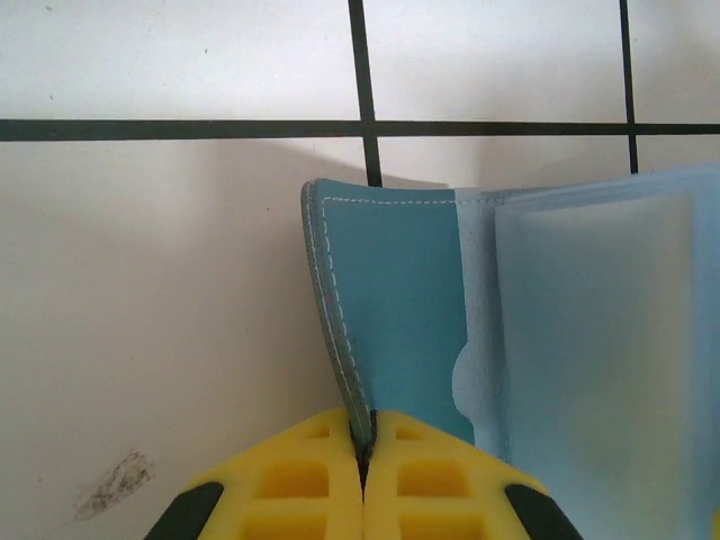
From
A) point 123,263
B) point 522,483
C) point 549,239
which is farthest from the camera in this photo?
point 549,239

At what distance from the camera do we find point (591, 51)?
0.14 metres

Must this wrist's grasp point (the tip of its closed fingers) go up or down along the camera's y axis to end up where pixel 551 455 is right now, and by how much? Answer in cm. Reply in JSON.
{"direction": "down", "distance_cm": 1.8}

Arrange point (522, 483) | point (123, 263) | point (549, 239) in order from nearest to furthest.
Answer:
point (522, 483)
point (123, 263)
point (549, 239)

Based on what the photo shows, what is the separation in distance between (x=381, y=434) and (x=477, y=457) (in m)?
0.02

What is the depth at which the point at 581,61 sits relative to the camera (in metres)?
0.14

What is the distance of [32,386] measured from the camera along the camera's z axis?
8.2 centimetres

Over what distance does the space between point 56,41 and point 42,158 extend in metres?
0.02

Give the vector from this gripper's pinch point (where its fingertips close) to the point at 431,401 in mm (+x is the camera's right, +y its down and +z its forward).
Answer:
(18, 0, 24)

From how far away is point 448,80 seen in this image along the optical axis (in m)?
0.12

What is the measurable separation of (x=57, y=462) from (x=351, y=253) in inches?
2.85

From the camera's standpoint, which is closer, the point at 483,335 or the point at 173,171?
the point at 173,171

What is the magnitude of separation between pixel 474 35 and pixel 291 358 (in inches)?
3.91

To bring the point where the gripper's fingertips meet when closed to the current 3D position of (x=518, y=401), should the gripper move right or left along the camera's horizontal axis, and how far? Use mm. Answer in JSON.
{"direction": "right", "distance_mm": 45}

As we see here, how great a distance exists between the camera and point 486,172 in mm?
125

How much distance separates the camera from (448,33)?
0.389 ft

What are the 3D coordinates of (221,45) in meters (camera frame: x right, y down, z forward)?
(-0.029, -0.049, 0.095)

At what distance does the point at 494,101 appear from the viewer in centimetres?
12.5

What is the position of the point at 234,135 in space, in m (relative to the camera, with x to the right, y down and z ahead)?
(-0.027, -0.030, 0.097)

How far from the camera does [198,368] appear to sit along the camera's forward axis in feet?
0.31

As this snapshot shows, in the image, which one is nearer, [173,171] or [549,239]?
[173,171]

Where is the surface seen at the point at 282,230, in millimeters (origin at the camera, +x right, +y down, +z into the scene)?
(-17, -10, 101)

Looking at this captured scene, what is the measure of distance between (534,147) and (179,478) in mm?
127

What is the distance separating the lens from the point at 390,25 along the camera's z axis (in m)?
0.11

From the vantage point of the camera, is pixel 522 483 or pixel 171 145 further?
pixel 171 145

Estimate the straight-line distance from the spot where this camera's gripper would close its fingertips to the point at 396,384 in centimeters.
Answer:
2.1

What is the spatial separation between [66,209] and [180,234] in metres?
0.02
